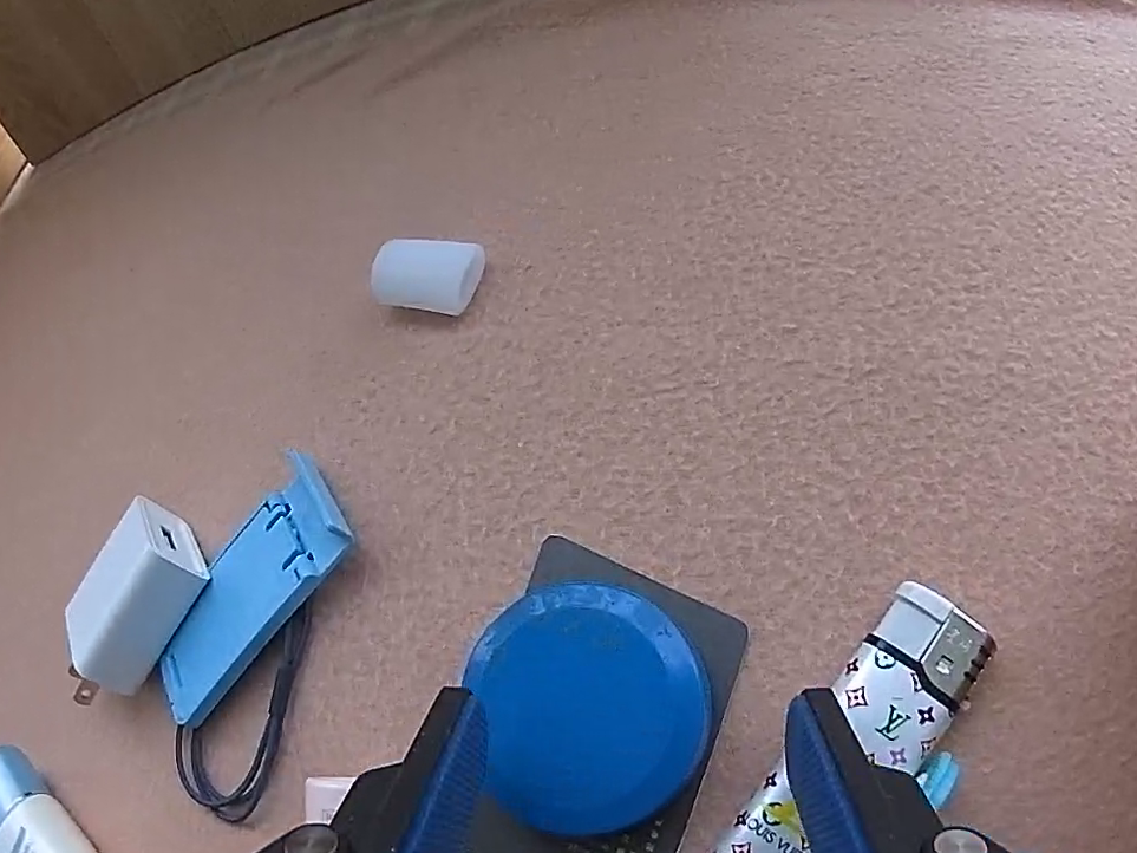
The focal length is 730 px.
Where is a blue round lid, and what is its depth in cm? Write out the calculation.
Pixel: (586, 681)
Edge pixels: (564, 583), (618, 829)
Span in pixels = √((618 − 564)² + (829 − 583)²) = 252 px
True span ≈ 4.8 cm
Distance from the camera = focal length × true span ÷ span in pixels = 730 × 4.8 ÷ 252 = 13.9 cm
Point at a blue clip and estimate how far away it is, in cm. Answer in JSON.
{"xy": [298, 536], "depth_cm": 17.3}
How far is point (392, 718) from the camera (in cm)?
15.8
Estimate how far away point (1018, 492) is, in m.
0.139
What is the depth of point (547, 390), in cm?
17.5
